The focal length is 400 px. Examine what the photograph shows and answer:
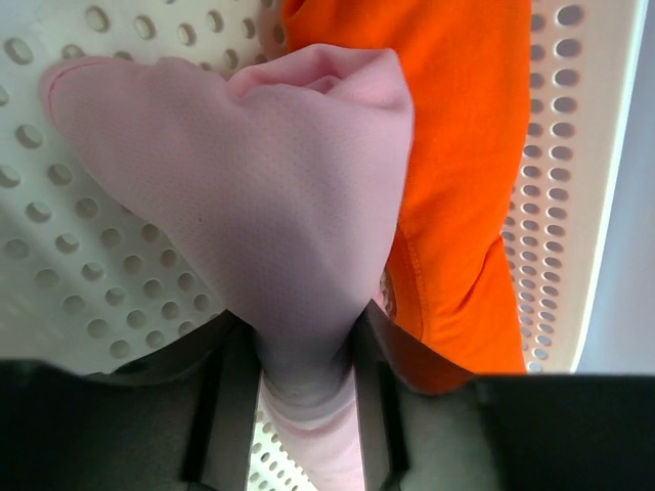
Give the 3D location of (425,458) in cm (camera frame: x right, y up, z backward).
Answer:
(1.3, -2.8, -5.2)

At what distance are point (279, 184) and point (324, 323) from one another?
4.3 cm

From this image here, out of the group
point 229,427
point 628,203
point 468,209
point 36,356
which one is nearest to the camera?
point 229,427

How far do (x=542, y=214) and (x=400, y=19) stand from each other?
111 mm

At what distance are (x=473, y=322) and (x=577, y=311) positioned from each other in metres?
0.064

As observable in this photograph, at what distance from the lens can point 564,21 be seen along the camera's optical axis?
0.434 ft

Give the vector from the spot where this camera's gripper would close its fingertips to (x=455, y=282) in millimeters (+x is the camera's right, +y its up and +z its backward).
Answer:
(60, 3, -16)

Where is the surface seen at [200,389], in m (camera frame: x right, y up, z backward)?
(-0.022, -0.025, -0.070)

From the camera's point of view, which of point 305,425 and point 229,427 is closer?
point 229,427

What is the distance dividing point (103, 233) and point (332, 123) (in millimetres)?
78

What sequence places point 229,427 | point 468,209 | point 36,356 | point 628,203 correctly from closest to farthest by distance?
point 229,427, point 36,356, point 468,209, point 628,203

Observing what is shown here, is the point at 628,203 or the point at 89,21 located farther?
the point at 628,203

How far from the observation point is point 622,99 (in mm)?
133

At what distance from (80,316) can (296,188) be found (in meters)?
0.085

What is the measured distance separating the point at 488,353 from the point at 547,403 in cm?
18.7

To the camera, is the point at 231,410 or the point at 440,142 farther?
the point at 440,142

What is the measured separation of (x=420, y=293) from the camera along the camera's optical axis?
0.532 ft

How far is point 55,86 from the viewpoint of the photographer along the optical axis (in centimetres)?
9.9

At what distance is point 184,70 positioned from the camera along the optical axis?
0.325ft

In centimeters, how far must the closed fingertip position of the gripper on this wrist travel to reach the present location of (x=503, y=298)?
10.6

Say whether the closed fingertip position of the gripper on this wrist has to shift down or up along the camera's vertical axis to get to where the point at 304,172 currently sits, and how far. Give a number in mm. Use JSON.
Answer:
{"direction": "up", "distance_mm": 36}

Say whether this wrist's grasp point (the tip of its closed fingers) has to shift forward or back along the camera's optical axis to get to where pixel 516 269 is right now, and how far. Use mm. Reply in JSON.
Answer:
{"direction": "forward", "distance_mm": 57}

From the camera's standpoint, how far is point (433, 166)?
0.440 ft

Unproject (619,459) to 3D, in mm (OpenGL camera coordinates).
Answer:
(22, -16, -29)

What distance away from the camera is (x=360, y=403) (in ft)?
0.353

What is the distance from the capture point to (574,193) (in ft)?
0.530

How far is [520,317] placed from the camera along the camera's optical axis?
23.1 centimetres
